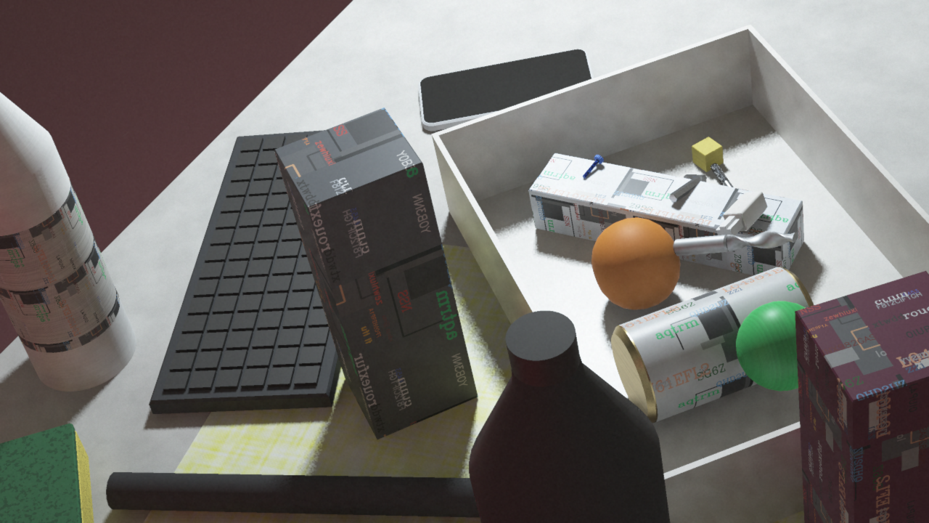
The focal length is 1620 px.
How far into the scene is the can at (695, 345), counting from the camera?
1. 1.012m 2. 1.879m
1
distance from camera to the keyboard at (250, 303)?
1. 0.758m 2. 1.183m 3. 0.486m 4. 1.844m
2
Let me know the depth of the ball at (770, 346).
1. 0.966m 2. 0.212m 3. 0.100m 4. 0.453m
1
